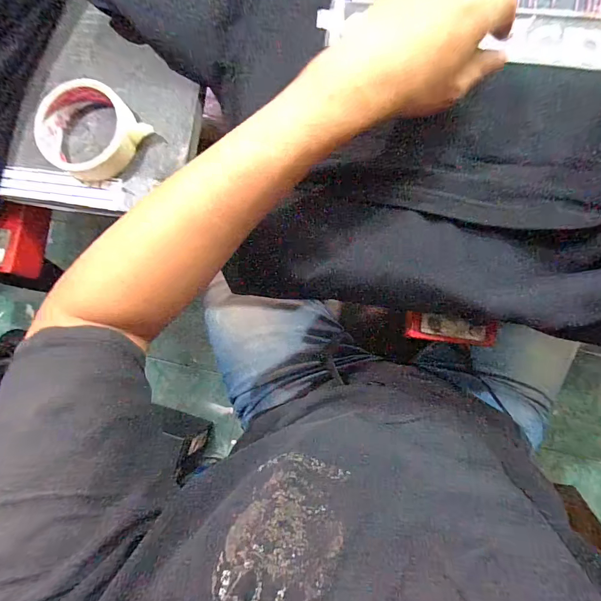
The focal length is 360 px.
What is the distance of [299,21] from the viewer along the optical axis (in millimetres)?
368

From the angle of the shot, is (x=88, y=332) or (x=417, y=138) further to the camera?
(x=417, y=138)

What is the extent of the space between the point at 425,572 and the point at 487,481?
0.126m

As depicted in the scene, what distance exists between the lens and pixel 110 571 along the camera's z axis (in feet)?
0.539

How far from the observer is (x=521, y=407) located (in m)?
0.480

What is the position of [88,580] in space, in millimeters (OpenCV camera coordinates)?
(-93, 124, 157)

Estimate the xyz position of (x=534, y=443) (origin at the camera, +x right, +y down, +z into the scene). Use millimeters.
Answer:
(317, 195, 469)

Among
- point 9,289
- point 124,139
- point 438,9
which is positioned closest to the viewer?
point 438,9

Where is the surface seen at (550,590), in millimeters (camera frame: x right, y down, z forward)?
(143, 167, 194)

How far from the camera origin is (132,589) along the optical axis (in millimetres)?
162

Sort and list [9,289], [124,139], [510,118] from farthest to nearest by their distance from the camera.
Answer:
[9,289] > [124,139] > [510,118]

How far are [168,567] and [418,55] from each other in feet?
1.065

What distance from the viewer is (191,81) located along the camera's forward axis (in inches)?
14.86

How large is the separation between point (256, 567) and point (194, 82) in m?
0.412

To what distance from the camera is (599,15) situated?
1.071 feet

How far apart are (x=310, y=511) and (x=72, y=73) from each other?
0.475 metres

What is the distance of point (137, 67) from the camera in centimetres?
38.8

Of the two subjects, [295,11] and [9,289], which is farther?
[9,289]

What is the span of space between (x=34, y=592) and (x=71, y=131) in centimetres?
40.4

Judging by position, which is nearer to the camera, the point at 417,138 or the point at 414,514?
the point at 414,514

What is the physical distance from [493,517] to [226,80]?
45.0 centimetres

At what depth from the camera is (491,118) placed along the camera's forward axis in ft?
1.066

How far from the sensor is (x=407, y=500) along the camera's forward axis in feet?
0.833
